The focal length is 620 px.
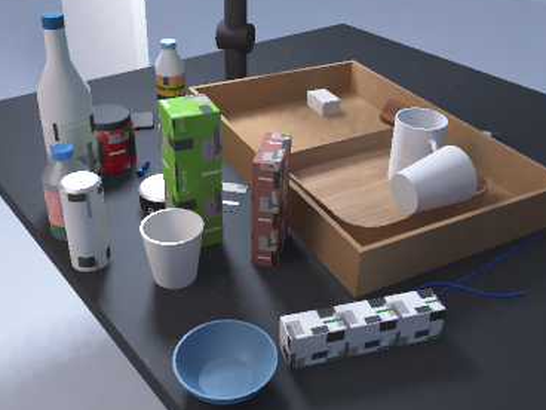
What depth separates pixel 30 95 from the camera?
136.0cm

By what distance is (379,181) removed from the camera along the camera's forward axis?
1073 millimetres

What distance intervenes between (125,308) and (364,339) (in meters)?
0.305

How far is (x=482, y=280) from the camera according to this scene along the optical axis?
867 mm

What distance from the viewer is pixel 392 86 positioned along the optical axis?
50.23 inches

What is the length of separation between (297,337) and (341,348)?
0.063 metres

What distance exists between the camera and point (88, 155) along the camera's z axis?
953 millimetres

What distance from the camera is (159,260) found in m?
0.804

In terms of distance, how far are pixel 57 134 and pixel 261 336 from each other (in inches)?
17.51

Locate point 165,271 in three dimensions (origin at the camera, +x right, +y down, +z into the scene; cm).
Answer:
(-14.0, 8.6, 81.5)

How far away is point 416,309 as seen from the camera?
745 mm

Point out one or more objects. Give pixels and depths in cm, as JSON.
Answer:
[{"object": "block", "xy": [324, 101], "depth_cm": 128.8}, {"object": "mug", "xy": [416, 138], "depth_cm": 100.3}, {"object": "jar", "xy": [114, 138], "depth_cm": 104.5}]

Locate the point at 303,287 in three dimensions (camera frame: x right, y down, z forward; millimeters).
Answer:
(41, 111, 845)

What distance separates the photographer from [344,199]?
1.022m

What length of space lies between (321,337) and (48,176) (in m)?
0.448

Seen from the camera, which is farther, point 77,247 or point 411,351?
point 77,247
